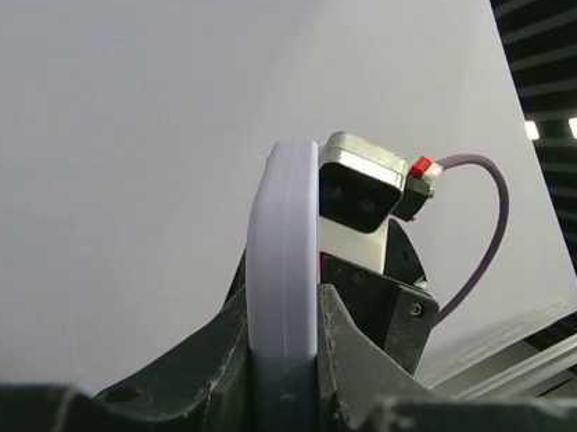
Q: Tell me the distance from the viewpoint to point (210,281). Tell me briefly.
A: 84.1cm, roughly.
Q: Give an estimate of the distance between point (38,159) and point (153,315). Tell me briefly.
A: I'd say 27.6cm.
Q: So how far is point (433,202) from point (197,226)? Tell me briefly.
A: It's about 38.6cm.
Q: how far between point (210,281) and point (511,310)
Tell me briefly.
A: Estimated: 53.1cm.
